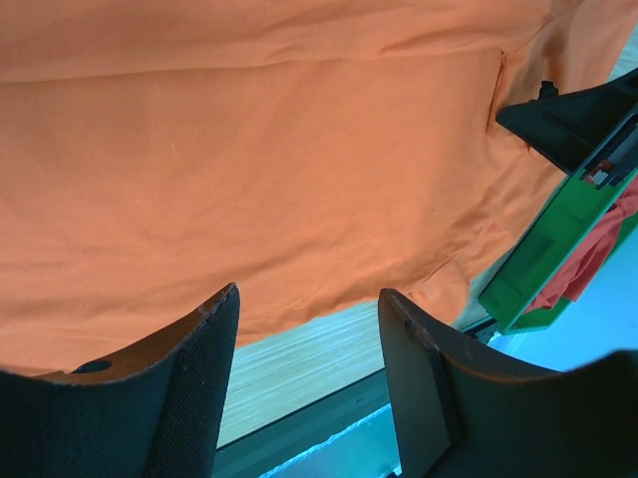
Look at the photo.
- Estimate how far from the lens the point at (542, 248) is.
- 529 millimetres.
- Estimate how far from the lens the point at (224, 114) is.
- 202 millimetres.
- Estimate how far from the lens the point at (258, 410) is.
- 405 millimetres.
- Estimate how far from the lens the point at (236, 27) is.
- 181 millimetres.
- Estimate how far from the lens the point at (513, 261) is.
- 556 millimetres.
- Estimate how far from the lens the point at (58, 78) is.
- 154 millimetres.
